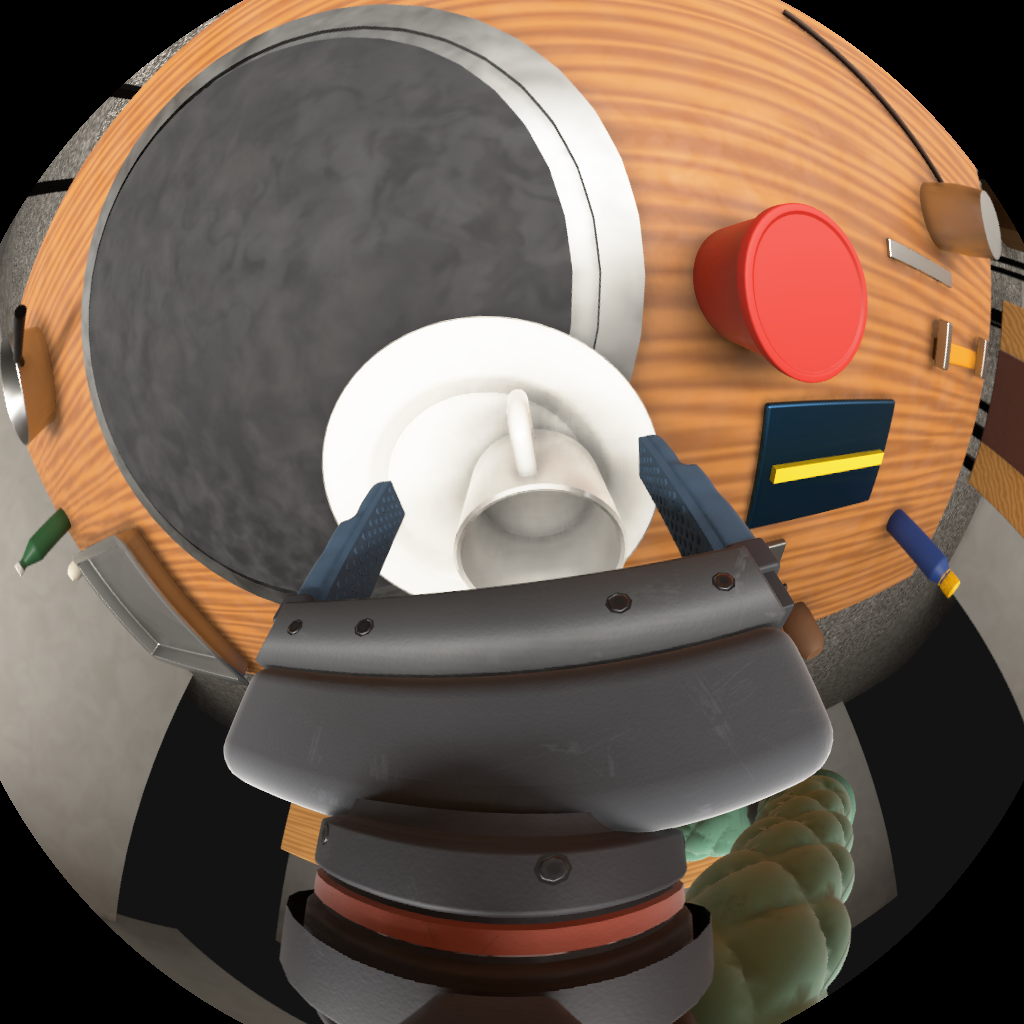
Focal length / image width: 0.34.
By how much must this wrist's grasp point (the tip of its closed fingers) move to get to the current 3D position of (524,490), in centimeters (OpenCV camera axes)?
(0.5, 0.5, 1.6)

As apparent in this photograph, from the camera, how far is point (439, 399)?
0.22 m

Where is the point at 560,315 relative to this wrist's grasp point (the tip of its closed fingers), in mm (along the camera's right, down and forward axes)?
(30, -108, 42)

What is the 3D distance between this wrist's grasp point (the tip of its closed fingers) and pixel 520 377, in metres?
0.09

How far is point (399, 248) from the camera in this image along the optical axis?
0.17 metres

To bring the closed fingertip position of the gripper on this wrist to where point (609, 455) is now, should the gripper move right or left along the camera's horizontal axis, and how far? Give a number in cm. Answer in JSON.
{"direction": "right", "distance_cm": 6.7}

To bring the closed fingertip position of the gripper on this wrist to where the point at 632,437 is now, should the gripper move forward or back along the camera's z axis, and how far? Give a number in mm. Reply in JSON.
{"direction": "forward", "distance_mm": 72}

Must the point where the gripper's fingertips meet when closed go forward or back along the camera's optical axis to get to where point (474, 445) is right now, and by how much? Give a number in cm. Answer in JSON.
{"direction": "forward", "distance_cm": 9.0}

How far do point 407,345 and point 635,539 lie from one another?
0.22 m

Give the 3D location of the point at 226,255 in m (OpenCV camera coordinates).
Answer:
(-0.217, -0.195, 0.148)

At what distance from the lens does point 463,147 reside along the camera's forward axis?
126 mm

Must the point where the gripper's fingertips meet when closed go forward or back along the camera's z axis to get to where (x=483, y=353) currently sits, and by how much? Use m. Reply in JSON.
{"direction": "forward", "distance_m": 0.042}

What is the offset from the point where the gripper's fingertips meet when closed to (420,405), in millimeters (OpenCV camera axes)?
(-62, -56, 69)

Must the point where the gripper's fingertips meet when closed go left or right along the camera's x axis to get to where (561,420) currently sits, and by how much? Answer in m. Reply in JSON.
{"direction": "right", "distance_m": 0.033}

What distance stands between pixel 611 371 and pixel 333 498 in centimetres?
22.5

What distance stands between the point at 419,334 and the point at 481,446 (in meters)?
0.09

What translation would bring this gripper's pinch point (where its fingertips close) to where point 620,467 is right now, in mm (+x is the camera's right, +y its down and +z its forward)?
(76, -16, 86)

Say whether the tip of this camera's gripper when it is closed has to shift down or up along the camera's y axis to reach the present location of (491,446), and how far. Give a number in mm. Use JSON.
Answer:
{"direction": "up", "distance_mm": 29}

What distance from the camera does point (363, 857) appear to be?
0.02 meters

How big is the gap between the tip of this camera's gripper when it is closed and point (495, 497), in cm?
2.3
